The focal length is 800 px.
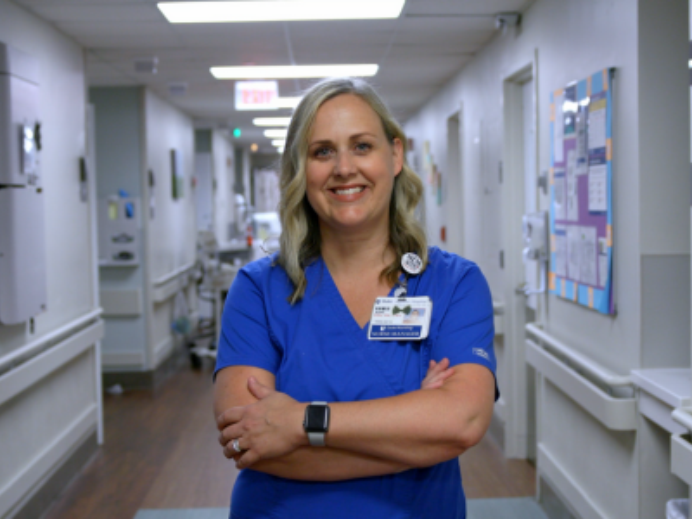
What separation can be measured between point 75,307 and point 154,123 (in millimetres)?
2967

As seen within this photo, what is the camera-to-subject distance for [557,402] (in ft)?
12.1

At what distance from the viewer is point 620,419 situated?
8.90ft

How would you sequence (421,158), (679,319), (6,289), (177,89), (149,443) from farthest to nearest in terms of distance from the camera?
(421,158), (177,89), (149,443), (6,289), (679,319)

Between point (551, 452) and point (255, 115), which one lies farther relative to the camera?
point (255, 115)

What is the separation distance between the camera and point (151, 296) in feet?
23.0

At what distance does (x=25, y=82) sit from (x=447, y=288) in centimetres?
296

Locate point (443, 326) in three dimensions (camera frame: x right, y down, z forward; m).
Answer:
(0.18, 0.12, 1.50)

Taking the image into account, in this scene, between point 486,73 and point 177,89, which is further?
point 177,89

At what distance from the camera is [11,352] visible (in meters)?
3.73

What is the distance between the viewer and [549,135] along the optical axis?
12.3 feet

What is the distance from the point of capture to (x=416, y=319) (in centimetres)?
146

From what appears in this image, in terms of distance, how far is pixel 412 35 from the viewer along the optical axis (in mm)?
4883

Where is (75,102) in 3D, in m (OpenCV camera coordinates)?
(-1.67, -0.97, 4.99)

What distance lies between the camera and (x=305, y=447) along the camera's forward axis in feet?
4.46

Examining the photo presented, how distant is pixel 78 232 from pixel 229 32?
1.53 metres

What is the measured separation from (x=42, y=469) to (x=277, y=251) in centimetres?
300

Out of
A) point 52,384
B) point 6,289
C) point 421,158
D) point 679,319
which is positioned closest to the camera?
point 679,319

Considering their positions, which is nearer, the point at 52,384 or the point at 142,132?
the point at 52,384

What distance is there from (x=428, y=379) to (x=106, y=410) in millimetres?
5258

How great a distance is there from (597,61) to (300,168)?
1.96 metres

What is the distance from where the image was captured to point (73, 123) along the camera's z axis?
4.92 meters

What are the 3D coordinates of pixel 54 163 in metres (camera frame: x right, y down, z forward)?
(-1.61, -0.53, 4.47)
